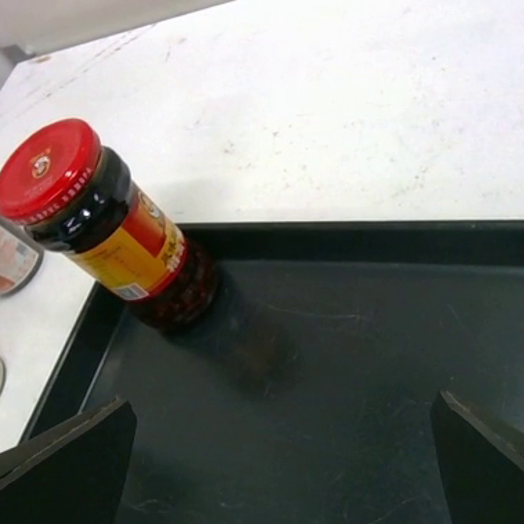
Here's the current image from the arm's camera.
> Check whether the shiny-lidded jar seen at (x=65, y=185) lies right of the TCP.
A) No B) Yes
A) No
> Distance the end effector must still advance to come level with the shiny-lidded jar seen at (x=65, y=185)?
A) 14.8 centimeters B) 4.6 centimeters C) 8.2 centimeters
A) 14.8 centimeters
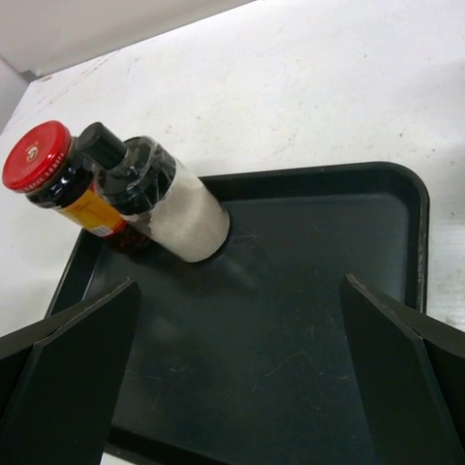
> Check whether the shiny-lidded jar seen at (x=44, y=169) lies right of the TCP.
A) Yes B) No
B) No
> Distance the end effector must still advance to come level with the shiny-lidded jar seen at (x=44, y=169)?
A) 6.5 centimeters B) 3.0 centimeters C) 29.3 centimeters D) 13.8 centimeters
D) 13.8 centimeters
